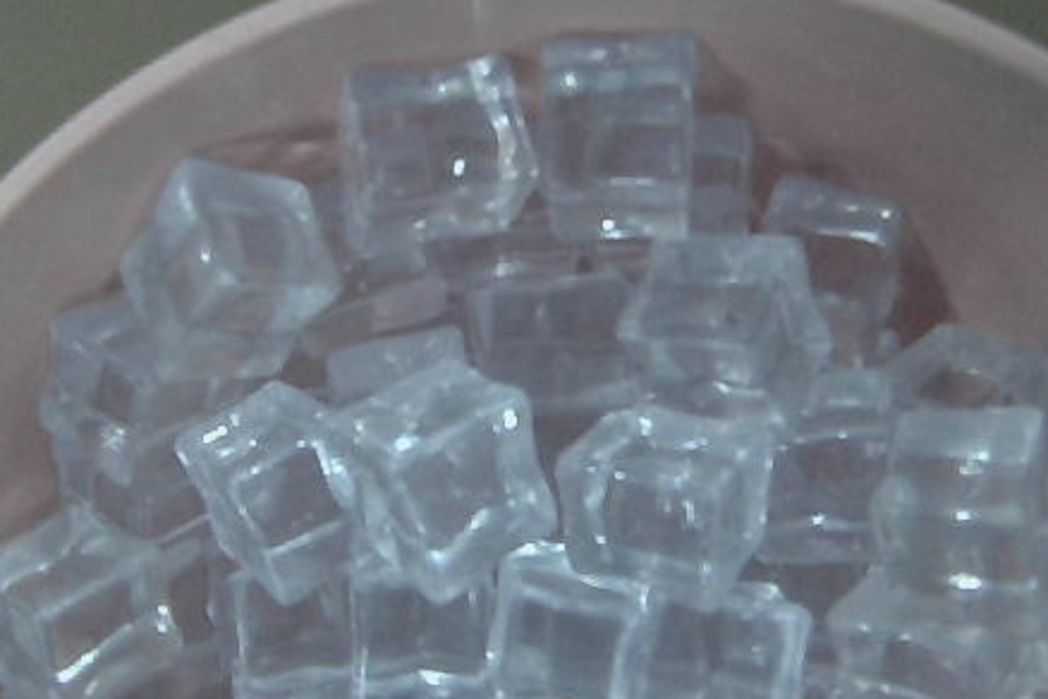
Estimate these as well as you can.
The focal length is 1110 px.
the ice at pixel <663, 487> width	30 millimeters
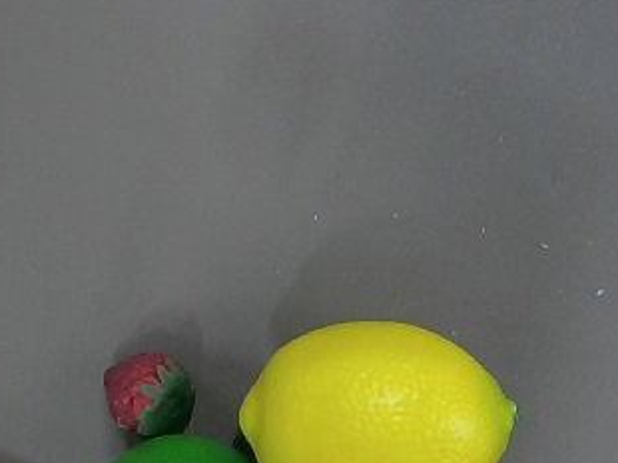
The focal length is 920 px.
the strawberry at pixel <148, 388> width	33 millimeters
